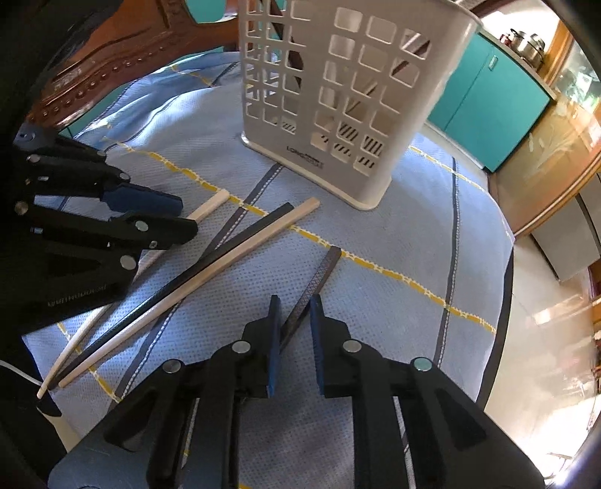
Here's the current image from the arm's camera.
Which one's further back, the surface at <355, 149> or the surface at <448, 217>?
the surface at <448, 217>
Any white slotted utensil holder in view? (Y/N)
Y
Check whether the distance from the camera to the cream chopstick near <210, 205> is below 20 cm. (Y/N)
Y
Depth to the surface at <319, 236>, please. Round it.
15 cm
